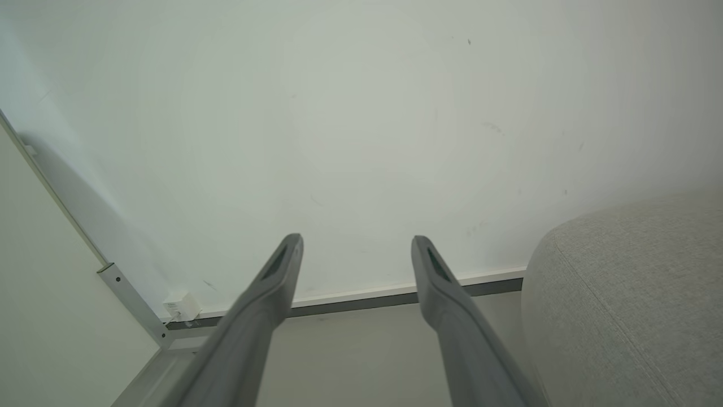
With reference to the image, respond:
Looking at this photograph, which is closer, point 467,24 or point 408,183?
point 467,24

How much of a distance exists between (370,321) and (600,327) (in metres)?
0.597

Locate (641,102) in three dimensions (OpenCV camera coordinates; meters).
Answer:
(0.521, -0.227, 0.475)

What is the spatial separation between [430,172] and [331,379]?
0.545 m

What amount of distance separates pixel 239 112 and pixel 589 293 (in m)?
0.699

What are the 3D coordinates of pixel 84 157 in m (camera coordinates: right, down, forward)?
(-0.782, -0.195, 0.754)

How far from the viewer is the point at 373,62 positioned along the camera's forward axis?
528 millimetres

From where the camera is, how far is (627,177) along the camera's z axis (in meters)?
0.542

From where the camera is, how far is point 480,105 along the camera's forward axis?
1.739 feet

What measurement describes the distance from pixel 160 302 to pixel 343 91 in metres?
0.988

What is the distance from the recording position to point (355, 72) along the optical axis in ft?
1.777

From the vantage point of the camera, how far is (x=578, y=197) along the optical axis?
0.581 m

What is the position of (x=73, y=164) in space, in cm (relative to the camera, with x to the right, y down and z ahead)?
(-83.8, -17.9, 77.2)

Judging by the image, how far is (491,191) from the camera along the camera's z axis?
607mm

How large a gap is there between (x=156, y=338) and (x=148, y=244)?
0.294 metres

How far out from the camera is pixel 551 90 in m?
0.497

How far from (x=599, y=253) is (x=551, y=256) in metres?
0.063

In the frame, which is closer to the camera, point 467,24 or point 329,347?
point 467,24

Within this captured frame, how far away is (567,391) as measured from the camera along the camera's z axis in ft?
0.971

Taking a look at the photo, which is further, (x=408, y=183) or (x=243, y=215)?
(x=243, y=215)

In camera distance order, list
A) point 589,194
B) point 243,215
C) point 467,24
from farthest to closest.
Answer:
point 243,215 → point 589,194 → point 467,24

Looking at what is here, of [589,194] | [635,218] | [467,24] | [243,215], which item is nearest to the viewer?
[635,218]

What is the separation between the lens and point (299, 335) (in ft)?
2.729
